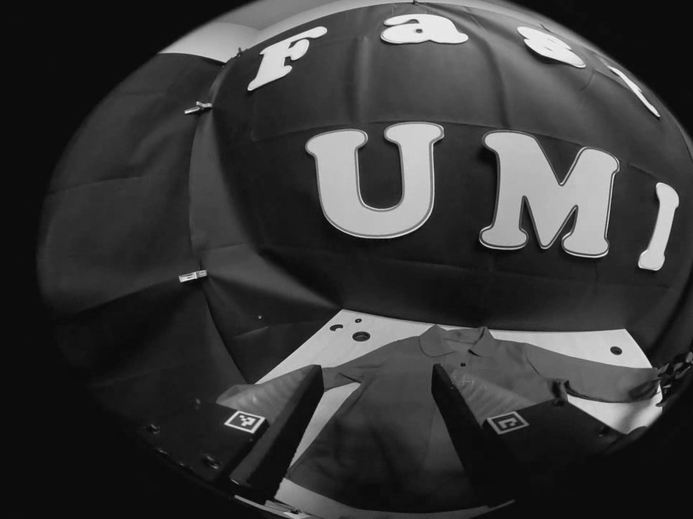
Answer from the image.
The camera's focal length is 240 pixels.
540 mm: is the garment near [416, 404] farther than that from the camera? No
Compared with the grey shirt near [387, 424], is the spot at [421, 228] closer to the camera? No
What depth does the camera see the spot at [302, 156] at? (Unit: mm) Maybe 559 mm.
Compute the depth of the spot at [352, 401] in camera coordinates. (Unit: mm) It's 395 mm away.
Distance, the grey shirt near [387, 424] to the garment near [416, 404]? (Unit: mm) It comes to 79 mm.
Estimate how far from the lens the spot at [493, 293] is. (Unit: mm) I'd say 500 mm.
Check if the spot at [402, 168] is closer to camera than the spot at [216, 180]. Yes
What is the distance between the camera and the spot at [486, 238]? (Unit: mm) Approximately 443 mm.
